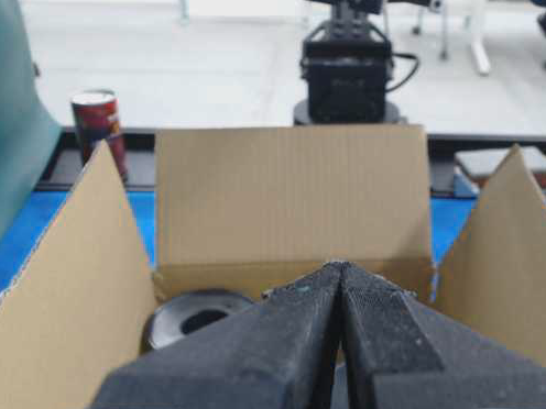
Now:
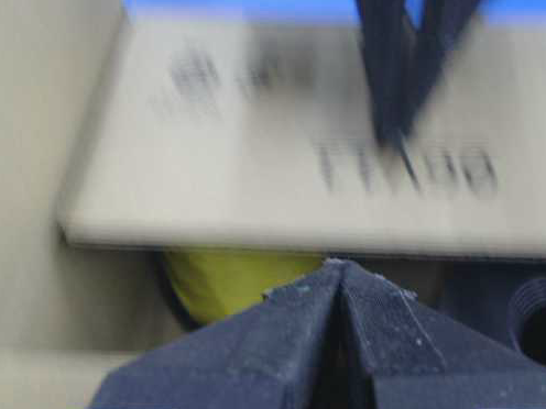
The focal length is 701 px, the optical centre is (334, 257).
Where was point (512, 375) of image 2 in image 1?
on the gripper
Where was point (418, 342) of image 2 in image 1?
on the gripper
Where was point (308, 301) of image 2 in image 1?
on the gripper
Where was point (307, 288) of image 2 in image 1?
on the gripper
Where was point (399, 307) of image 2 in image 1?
on the gripper
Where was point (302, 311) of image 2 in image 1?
on the gripper
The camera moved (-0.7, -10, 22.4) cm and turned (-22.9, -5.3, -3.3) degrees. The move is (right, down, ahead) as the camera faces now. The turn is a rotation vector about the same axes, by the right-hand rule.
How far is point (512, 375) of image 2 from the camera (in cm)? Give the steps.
In image 1: it moves with the camera, so can't triangulate
Estimated depth: about 7.7 cm
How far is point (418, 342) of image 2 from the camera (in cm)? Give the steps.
In image 1: it moves with the camera, so can't triangulate
Estimated depth: about 9.2 cm
